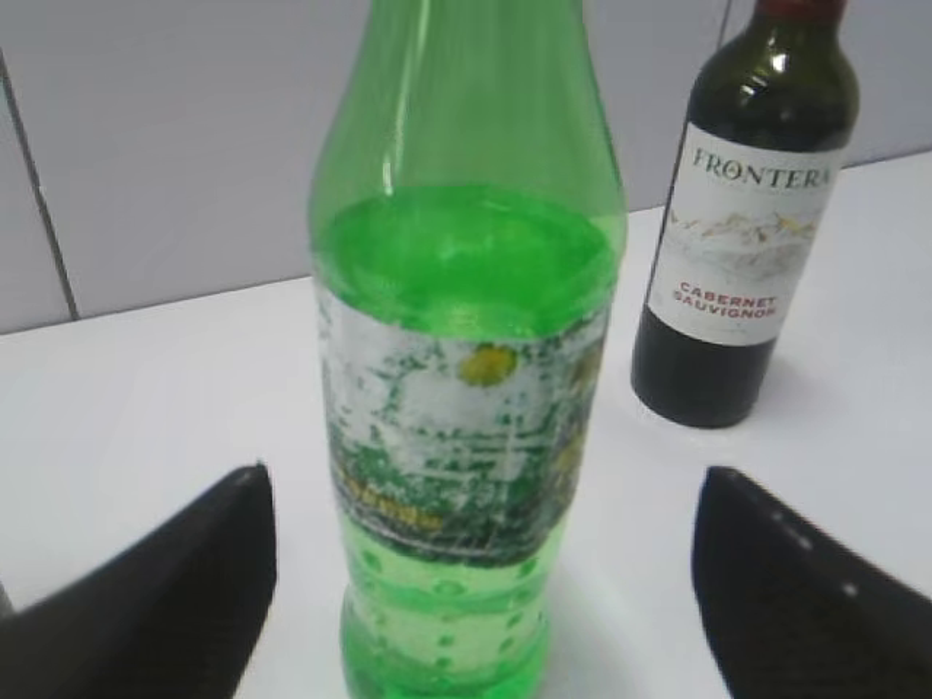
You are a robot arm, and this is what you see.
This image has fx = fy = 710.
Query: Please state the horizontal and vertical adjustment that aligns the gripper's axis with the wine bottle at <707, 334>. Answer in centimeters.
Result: To line the gripper up with the wine bottle at <707, 334> in its own frame, it should move 8.8 cm to the right and 2.6 cm down.
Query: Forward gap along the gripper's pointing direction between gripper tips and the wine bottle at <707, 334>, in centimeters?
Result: Approx. 15.7 cm.
